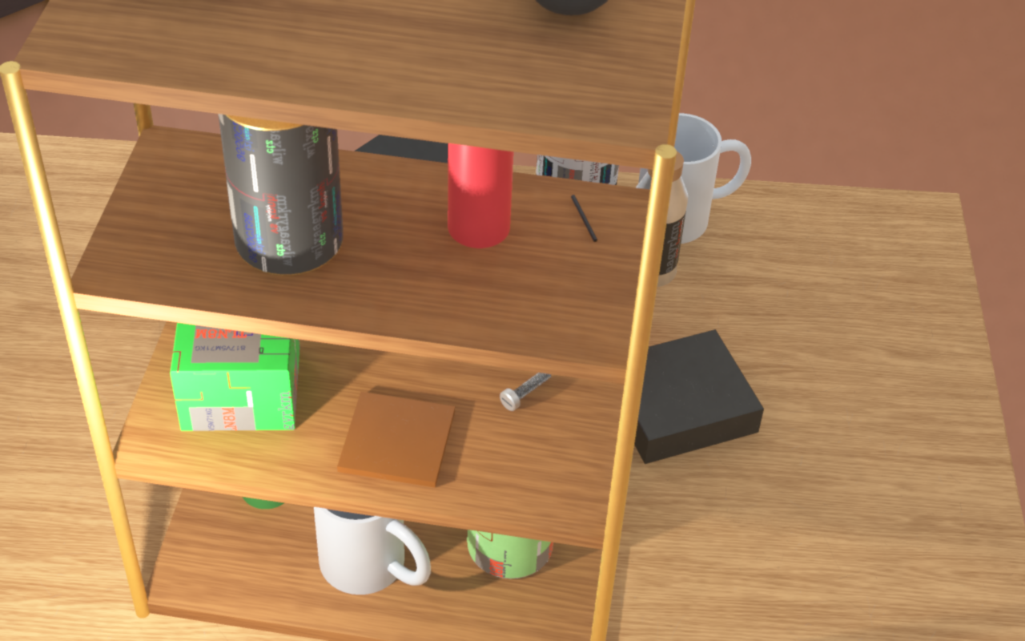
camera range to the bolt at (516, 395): 1.106 metres
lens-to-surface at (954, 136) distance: 2.614 metres
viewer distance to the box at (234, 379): 1.055 metres
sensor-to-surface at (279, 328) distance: 0.943 metres
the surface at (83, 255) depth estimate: 0.970 metres
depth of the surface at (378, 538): 1.158 metres
